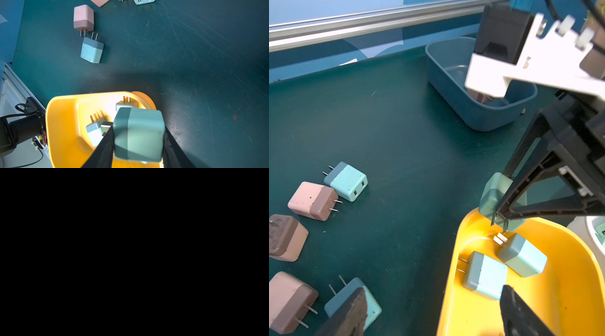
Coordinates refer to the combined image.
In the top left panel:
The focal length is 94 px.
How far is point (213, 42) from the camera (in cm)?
15.1
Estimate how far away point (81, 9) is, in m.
0.208
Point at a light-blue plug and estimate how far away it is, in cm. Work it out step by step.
Position in the image: (143, 135)
Edge pixels: (113, 132), (163, 137)
Size in the image = √((163 − 113)² + (137 − 132)²) = 50 px
Physical size ≈ 4.3 cm
Distance = focal length × physical size ÷ size in the image = 94 × 4.3 ÷ 50 = 8.1 cm
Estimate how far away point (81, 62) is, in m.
0.250
